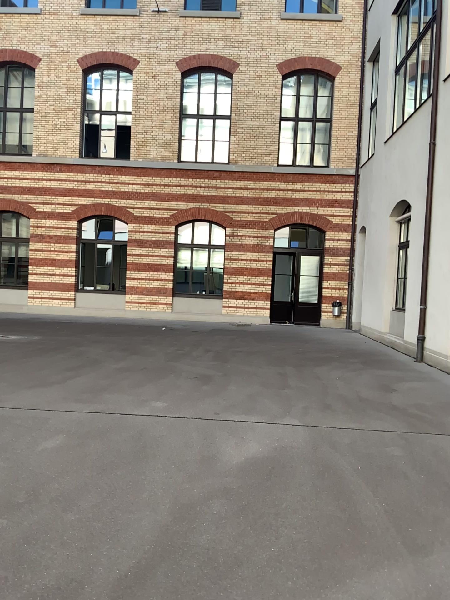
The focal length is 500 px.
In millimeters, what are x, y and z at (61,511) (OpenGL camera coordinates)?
(-955, -1231, -2893)

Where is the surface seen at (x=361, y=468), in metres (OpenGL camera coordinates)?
(1.01, -1.27, -3.73)

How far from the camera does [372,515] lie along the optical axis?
118 inches

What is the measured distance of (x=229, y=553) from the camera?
255 cm

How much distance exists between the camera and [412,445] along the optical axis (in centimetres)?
432

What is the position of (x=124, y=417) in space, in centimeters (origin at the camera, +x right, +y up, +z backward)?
(-95, -111, -465)

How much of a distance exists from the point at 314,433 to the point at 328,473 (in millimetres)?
896

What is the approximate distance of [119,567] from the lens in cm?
239

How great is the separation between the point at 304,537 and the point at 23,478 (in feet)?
6.09

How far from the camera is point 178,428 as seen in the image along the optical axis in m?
4.43

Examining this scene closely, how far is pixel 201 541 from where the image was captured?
264 cm

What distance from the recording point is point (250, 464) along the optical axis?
371cm

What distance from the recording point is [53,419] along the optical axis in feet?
14.7

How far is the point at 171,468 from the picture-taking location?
140 inches
